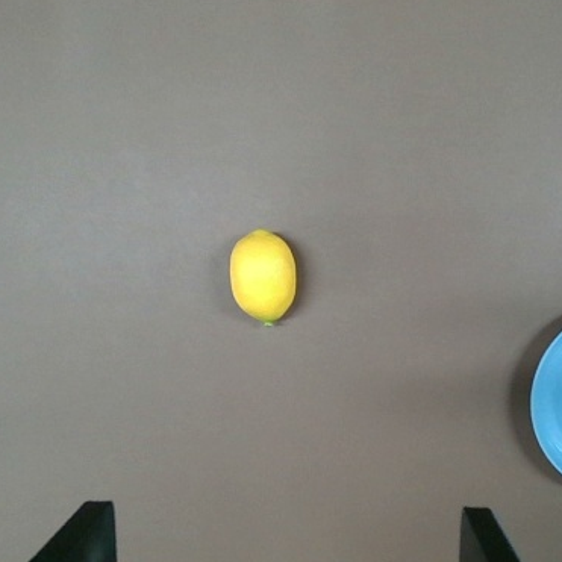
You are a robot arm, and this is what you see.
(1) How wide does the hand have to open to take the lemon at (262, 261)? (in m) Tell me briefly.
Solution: 0.059m, roughly.
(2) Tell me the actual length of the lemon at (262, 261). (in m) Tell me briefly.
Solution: Around 0.087m long.
